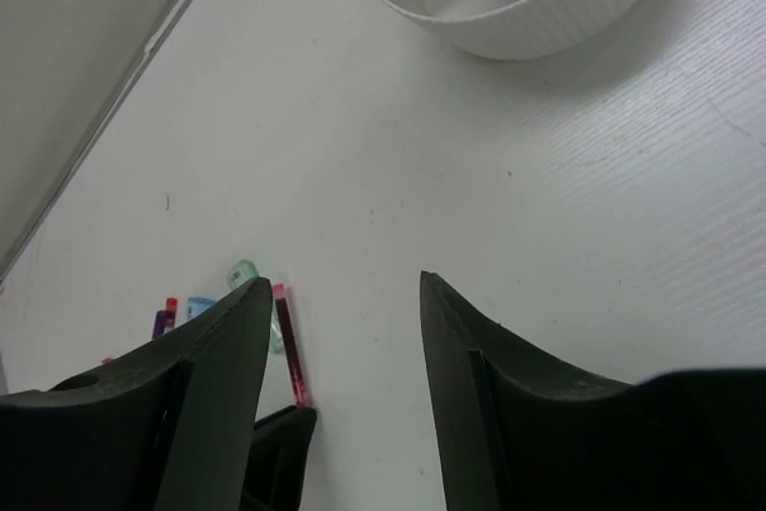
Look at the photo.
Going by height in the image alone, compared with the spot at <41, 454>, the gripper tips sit higher.
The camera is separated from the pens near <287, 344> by 0.396 m.
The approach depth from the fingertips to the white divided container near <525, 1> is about 0.110 m.
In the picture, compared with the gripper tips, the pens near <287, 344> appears lower.
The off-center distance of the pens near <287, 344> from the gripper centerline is 0.054 m to the left.
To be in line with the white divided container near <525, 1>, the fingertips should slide 0.070 m to the right.
